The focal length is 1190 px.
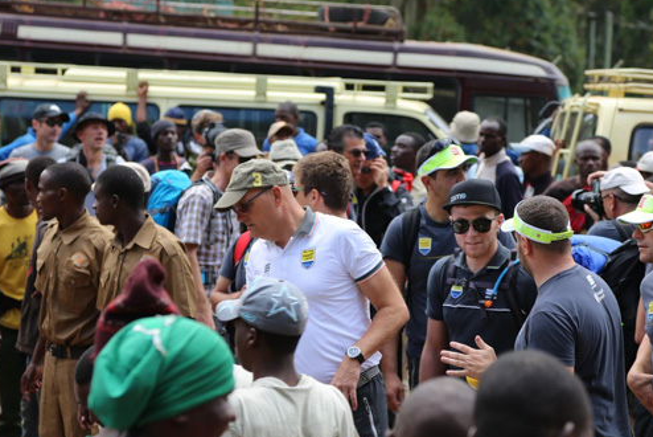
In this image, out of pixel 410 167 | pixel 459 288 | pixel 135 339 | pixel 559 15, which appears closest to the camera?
pixel 135 339

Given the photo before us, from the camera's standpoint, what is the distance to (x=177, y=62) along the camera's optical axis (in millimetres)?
15829

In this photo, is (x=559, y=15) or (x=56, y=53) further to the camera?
(x=559, y=15)

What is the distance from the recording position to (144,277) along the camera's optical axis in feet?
10.7

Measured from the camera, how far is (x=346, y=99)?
12776 millimetres

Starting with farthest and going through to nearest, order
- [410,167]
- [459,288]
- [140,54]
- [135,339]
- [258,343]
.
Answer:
[140,54]
[410,167]
[459,288]
[258,343]
[135,339]

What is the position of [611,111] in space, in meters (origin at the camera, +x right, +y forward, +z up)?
(2.74, 11.39, 1.02)

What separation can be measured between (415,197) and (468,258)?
499 cm

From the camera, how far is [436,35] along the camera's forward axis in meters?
26.0

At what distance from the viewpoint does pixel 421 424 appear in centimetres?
266

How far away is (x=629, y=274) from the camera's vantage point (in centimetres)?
605

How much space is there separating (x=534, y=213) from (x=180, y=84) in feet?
28.9

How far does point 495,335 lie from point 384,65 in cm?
1091

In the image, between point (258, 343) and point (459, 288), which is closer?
point (258, 343)

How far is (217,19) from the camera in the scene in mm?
16346

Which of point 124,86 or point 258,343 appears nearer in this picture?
point 258,343

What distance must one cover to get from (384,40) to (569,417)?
14104 mm

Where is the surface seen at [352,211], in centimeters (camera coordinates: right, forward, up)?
(17, 793, 5)

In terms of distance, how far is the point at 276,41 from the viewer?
52.3 feet

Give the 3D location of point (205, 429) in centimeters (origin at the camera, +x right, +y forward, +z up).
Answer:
(-27, 269, -47)

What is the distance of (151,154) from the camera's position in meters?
11.6

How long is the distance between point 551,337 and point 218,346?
7.09ft

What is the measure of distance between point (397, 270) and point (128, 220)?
1.57 metres
